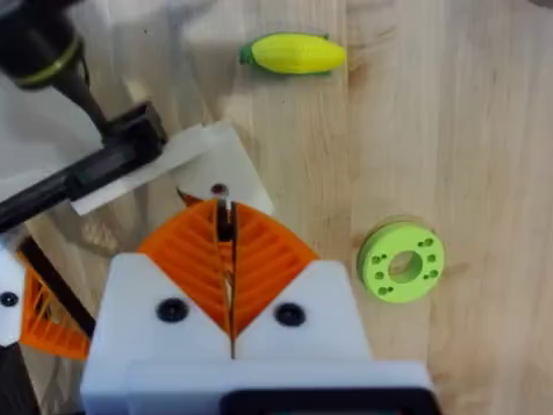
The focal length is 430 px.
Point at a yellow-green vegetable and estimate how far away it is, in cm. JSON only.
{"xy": [285, 52], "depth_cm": 34.8}
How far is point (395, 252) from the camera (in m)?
0.433
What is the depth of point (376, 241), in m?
0.431
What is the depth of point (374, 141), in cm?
41.4
